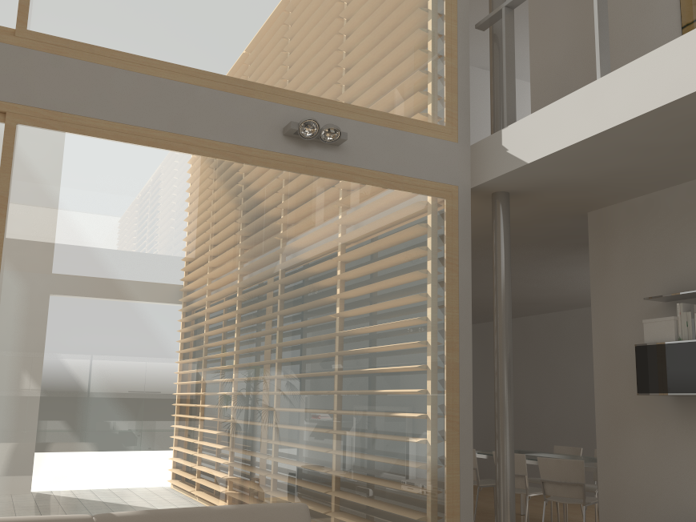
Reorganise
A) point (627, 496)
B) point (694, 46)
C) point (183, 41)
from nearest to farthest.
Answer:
point (694, 46)
point (183, 41)
point (627, 496)

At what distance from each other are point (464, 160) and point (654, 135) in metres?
1.32

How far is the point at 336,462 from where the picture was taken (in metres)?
4.00

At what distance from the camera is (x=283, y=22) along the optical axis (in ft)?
14.2

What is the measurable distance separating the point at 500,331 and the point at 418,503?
1.22 meters

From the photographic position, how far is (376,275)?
431 centimetres

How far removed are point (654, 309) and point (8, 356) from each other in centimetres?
382

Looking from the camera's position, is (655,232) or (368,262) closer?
(368,262)

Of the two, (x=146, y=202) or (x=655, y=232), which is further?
(x=655, y=232)

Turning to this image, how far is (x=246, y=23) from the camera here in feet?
13.8

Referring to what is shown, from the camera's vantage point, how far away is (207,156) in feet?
13.0

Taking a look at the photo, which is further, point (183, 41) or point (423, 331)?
point (423, 331)

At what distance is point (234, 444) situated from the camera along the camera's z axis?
12.3ft

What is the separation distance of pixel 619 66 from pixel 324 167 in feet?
7.98

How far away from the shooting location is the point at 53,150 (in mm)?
3612

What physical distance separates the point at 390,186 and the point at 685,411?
2.30 m

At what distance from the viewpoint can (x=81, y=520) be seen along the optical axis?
105 inches

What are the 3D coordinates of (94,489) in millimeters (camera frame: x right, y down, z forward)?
(-1219, 1099, 3428)

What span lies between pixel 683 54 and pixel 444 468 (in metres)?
2.64

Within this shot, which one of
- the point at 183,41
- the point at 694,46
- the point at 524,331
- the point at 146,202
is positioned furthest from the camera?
the point at 524,331

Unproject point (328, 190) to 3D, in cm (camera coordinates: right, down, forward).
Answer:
(-11, -42, 426)

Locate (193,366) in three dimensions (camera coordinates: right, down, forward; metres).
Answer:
(-0.81, 0.55, 3.73)

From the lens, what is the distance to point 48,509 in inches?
131
